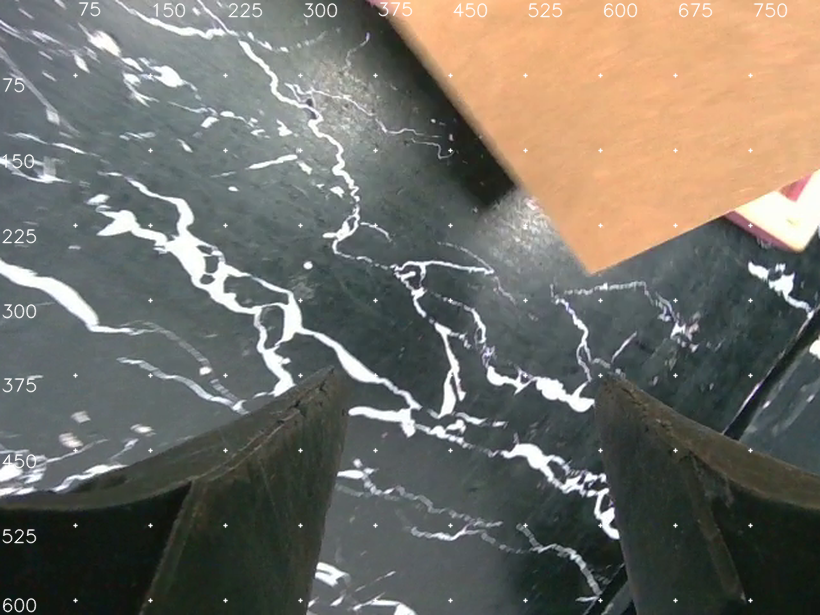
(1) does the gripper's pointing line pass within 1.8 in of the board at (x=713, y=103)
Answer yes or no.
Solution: No
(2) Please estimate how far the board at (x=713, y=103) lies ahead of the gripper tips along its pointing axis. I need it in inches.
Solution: 1.1
